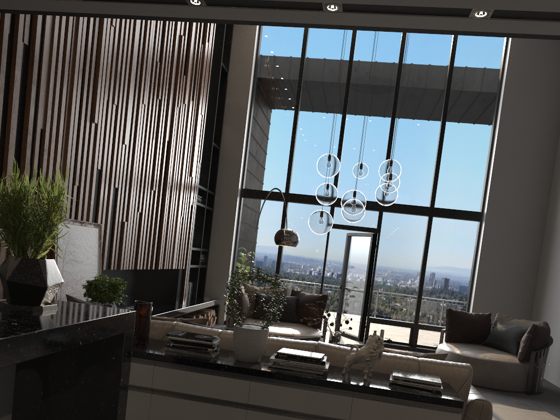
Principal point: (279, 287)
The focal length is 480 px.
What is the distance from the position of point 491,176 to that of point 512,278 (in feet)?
5.72

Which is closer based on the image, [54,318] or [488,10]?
[54,318]

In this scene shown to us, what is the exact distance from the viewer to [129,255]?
17.6 feet

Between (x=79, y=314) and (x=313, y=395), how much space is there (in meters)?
1.76

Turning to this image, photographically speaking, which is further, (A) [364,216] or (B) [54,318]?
(A) [364,216]

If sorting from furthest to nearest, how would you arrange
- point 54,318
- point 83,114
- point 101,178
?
point 101,178 → point 83,114 → point 54,318

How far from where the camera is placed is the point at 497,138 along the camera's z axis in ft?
26.1

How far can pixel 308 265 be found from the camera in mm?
8787

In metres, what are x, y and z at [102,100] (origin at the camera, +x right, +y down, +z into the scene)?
(-1.63, -1.71, 4.39)

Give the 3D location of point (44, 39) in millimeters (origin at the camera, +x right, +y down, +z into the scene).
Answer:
(-1752, -1844, 3555)

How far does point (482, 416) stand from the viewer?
9.60ft

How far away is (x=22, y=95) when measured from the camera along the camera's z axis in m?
3.42

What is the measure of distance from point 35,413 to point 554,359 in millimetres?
7357

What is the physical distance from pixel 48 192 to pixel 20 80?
2911 mm

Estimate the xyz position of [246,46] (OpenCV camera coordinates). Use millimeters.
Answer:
(-588, -4288, 8510)

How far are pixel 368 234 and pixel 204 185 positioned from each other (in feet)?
10.0

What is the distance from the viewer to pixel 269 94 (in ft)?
28.7

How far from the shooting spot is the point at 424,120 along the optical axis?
837 centimetres

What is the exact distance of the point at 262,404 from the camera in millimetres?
2693

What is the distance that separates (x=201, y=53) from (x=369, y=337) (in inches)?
218

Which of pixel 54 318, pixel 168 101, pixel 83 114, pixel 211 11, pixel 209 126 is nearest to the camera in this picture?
pixel 54 318

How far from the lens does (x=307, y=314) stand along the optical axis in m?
6.91

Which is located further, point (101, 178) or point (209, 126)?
point (209, 126)
